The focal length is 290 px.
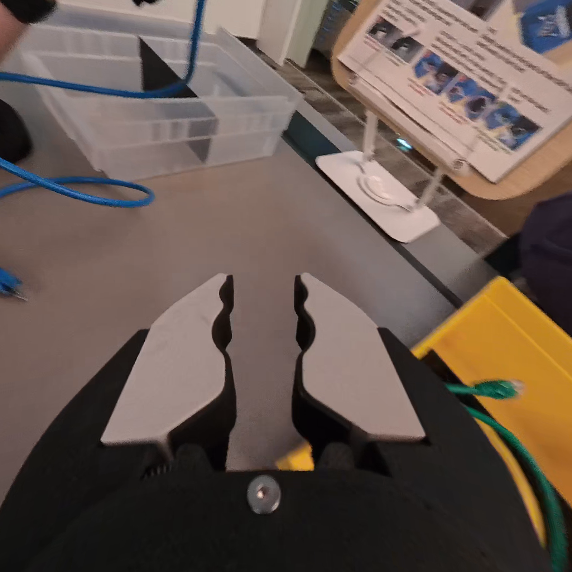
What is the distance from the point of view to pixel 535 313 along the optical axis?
1.023ft

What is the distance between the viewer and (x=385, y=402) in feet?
0.234

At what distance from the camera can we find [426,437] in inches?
2.54

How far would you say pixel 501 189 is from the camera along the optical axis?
14.59 inches

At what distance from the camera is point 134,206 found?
0.302 meters

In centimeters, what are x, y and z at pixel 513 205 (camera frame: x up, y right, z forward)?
(60.1, 170.4, 232.1)

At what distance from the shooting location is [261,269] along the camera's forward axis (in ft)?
1.138

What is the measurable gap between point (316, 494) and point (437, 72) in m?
0.490

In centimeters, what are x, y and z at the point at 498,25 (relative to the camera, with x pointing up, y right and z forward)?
(29.4, 23.8, 35.2)

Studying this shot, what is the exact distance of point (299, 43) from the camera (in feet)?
10.245

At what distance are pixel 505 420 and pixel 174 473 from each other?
418mm

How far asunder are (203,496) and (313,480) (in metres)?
0.020

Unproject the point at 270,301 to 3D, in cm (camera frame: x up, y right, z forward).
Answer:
(-1.8, -1.9, 32.4)

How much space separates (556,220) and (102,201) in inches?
24.83

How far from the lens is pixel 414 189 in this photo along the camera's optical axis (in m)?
2.391

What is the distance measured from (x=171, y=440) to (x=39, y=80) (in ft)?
1.249

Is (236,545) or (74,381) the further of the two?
(74,381)

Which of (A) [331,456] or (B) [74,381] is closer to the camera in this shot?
(A) [331,456]

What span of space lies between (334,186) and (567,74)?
28.8cm

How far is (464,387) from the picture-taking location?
236mm
